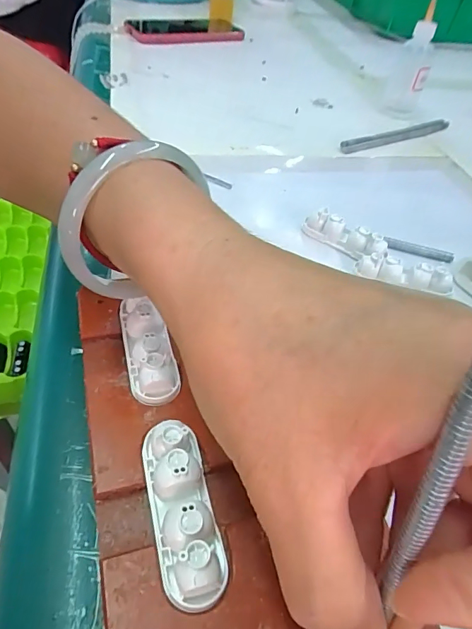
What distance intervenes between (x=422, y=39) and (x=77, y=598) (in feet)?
1.785

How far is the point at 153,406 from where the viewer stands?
0.178 metres

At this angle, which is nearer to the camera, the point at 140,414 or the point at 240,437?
the point at 240,437

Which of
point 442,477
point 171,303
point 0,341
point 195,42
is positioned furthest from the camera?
point 195,42

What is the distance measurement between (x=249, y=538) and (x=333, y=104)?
0.487 m

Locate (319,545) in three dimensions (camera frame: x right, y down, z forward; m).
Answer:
(0.019, 0.052, 0.097)

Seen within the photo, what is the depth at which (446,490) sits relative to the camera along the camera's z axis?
90 millimetres

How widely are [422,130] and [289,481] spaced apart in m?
0.467

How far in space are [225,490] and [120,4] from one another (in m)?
0.855

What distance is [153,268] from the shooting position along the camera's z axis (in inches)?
4.76

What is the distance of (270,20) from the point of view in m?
0.756

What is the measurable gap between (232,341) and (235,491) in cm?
8.5

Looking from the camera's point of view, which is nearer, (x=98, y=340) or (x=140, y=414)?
(x=140, y=414)

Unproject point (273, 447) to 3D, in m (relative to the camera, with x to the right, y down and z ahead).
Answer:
(0.009, 0.030, 0.098)

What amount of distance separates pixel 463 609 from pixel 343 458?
36mm

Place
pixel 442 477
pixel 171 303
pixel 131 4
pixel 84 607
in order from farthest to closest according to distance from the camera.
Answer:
pixel 131 4
pixel 84 607
pixel 171 303
pixel 442 477

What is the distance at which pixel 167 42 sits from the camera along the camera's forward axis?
0.598 m

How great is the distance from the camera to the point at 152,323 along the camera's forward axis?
7.64 inches

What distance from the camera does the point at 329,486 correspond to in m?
0.098

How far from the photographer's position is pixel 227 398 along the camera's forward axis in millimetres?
104

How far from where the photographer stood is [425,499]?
3.63 inches

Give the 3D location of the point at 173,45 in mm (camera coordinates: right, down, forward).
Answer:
(-87, -374, 602)

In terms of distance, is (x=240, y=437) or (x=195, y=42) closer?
(x=240, y=437)
